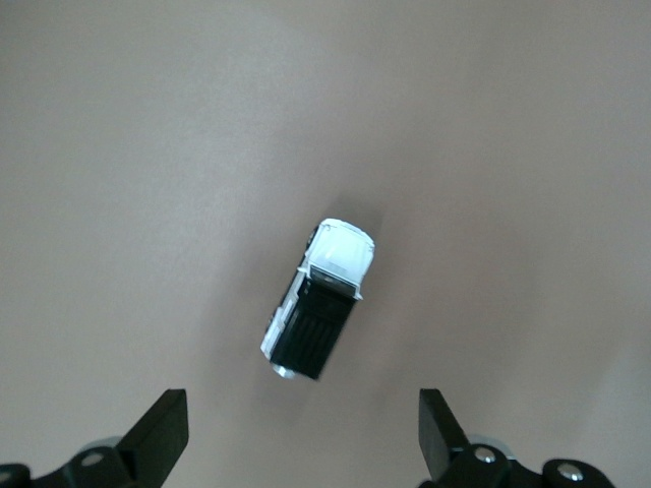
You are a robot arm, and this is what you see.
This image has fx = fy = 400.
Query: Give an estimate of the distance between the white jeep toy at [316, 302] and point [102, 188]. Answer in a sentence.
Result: In the real scene, the white jeep toy at [316, 302] and point [102, 188] are separated by 19.3 centimeters, point to point.
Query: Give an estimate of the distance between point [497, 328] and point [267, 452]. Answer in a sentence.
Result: In the real scene, point [497, 328] and point [267, 452] are separated by 24.1 centimeters, point to point.
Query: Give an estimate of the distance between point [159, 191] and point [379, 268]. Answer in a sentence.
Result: In the real scene, point [159, 191] and point [379, 268] are separated by 19.6 centimeters, point to point.
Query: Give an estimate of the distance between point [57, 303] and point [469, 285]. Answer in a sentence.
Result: In the real scene, point [57, 303] and point [469, 285] are separated by 35.1 centimeters, point to point.
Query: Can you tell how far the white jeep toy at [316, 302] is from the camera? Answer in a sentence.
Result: Along the camera's viewing axis, the white jeep toy at [316, 302] is 29.8 centimeters out.
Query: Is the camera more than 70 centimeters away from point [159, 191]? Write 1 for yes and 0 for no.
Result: 0
